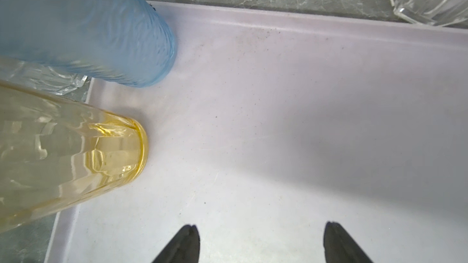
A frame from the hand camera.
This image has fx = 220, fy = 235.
The camera is separated from the tall ribbed blue tumbler by 0.101 metres.
Measured in the wrist cam image, the tray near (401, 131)'s vertical distance from the end effector's aim line is 0.005 metres up.
The lateral correction needed for the tall ribbed blue tumbler is to the left.
